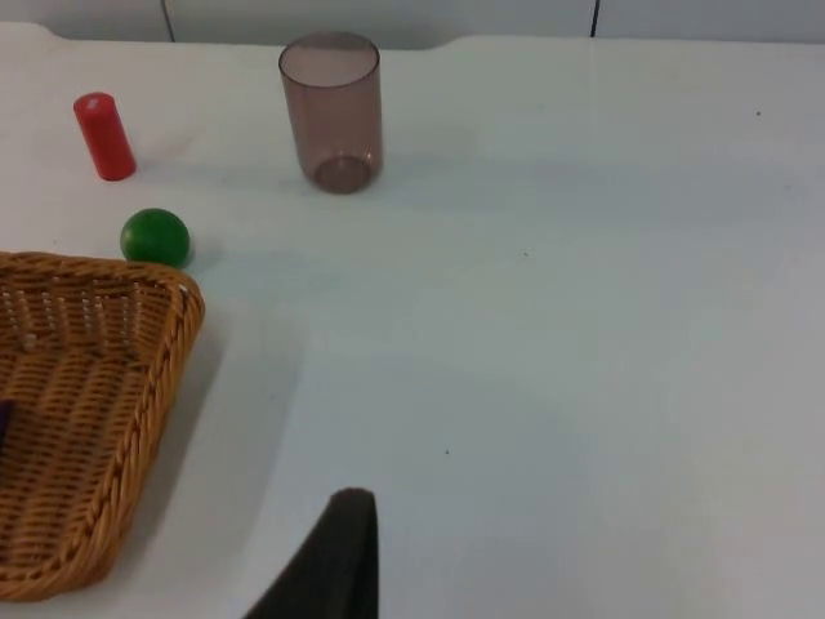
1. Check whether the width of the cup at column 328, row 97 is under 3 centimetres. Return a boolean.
false
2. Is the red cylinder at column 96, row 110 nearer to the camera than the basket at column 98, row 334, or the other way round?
the basket
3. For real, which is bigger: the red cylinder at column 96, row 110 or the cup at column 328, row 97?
the cup
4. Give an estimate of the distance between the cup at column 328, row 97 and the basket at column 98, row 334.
21.2 centimetres
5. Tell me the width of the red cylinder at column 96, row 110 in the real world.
2.8 centimetres
